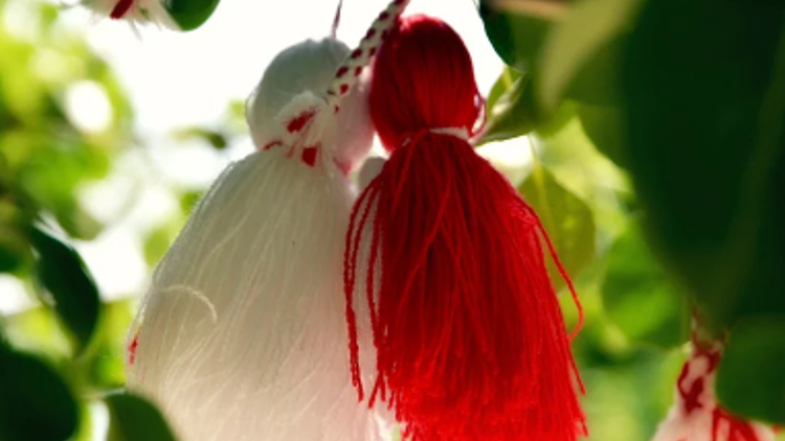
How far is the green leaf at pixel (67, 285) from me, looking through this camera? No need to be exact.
That's 317 millimetres.
